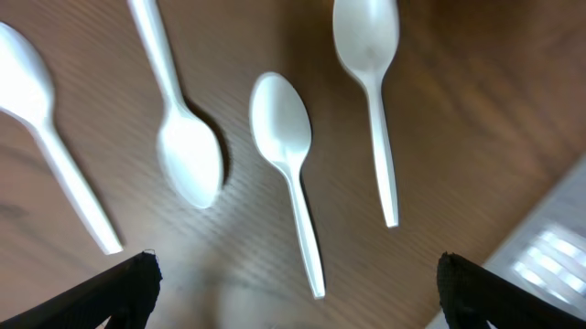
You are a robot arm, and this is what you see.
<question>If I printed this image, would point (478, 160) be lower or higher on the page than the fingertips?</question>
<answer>higher</answer>
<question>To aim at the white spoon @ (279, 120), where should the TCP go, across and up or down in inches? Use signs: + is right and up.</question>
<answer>(-0.4, 0.5)</answer>
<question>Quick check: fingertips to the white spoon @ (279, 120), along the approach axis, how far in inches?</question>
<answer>4.6</answer>
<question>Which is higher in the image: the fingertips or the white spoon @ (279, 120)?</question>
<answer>the white spoon @ (279, 120)</answer>
